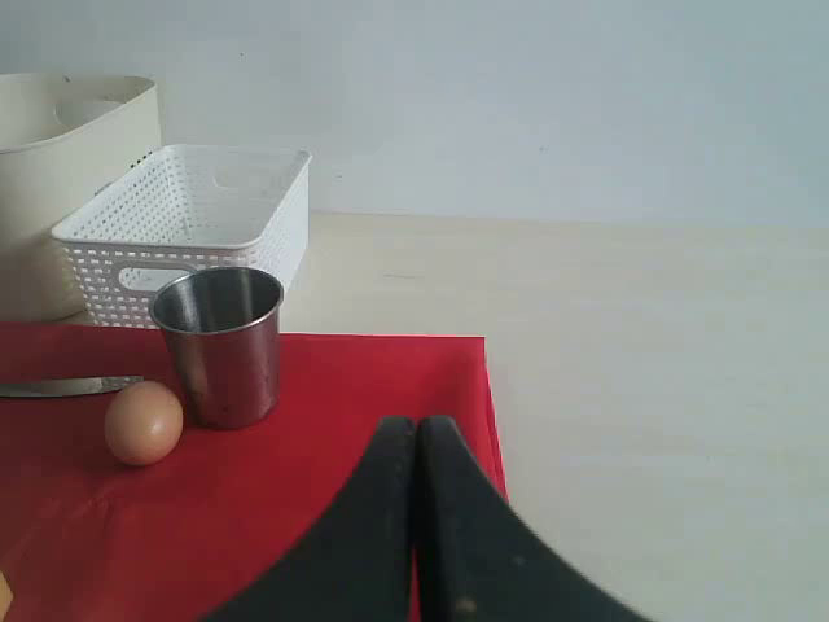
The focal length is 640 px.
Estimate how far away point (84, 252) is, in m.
0.44
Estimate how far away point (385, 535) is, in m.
0.08
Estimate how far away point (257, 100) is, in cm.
65.4
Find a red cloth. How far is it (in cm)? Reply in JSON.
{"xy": [108, 541], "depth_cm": 32.8}
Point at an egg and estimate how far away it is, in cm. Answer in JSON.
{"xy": [145, 420], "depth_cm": 36.0}
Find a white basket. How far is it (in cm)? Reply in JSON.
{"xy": [197, 207], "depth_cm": 64.3}
